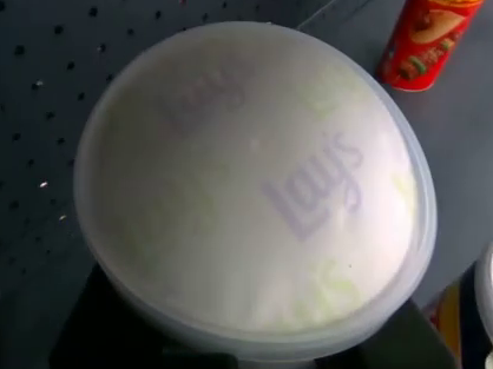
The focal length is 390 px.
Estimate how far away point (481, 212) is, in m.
0.339
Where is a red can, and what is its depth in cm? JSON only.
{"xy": [431, 30], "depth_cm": 38.5}
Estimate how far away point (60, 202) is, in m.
0.307
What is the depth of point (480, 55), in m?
0.484
